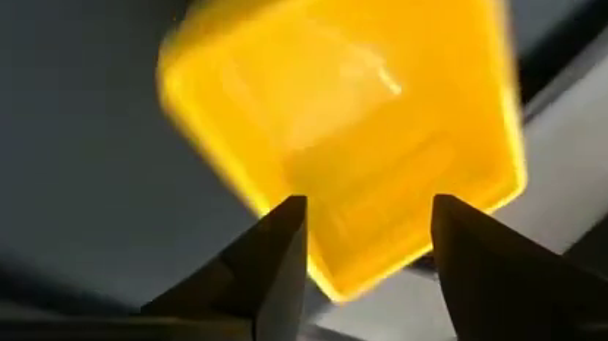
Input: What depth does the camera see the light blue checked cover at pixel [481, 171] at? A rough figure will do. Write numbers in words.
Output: light blue checked cover not found
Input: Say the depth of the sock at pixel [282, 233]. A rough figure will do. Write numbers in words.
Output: no sock in view
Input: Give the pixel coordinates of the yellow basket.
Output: [355, 100]
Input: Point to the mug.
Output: not in view
